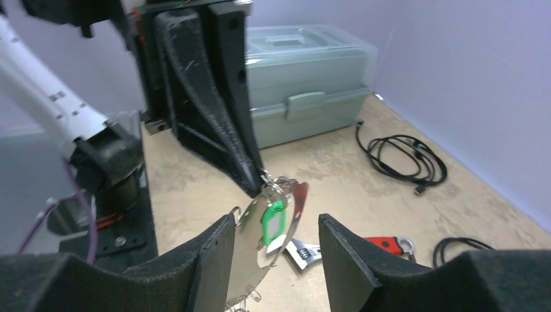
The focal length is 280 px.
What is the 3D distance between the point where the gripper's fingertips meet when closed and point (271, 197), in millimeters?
49

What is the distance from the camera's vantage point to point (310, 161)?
63.9 centimetres

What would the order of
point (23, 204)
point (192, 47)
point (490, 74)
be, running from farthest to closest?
point (490, 74)
point (23, 204)
point (192, 47)

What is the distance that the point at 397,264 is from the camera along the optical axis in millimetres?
70

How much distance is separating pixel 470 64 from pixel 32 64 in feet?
2.760

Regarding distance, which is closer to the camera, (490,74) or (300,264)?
(300,264)

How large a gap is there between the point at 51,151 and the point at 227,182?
358mm

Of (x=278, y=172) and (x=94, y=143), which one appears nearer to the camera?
(x=94, y=143)

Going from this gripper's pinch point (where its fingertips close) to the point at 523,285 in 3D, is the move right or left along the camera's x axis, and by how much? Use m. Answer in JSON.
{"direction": "right", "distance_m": 0.029}

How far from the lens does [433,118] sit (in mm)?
785

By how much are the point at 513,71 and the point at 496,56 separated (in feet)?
0.160

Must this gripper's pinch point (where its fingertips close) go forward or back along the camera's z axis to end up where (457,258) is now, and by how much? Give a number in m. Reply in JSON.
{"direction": "back", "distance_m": 0.111}

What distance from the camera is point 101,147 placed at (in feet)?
1.265

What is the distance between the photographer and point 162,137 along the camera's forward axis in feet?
2.106

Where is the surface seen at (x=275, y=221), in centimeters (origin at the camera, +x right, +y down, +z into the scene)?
(-0.4, 4.5, 20.8)

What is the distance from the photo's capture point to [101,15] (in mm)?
240

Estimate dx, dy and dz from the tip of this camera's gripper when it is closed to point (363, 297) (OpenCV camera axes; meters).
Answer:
(0.021, 0.006, -0.082)

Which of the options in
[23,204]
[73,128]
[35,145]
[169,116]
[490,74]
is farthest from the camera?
[490,74]

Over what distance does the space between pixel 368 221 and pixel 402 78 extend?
530 millimetres

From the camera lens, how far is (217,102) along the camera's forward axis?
0.589 ft

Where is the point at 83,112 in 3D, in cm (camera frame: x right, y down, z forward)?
(-27.2, -6.5, 38.5)

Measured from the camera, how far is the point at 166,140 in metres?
0.636

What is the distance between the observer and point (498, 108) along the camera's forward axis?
2.070 ft

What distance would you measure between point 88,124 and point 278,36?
416 mm

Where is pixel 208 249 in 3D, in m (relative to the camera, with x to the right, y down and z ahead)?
(-0.022, 0.028, 0.087)

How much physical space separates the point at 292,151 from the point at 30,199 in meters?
0.494

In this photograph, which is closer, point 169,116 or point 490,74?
point 169,116
